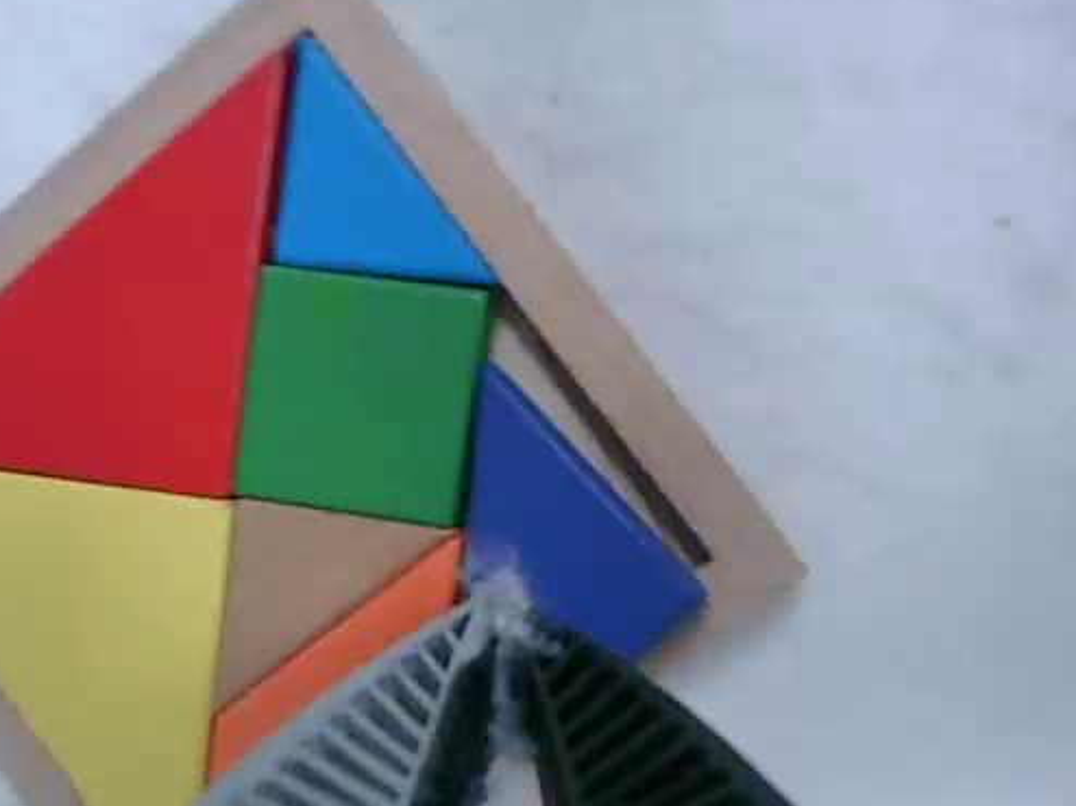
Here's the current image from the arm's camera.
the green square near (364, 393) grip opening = 0.035 metres
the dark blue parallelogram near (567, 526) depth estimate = 0.143 metres
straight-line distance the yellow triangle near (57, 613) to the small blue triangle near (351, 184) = 0.081 metres
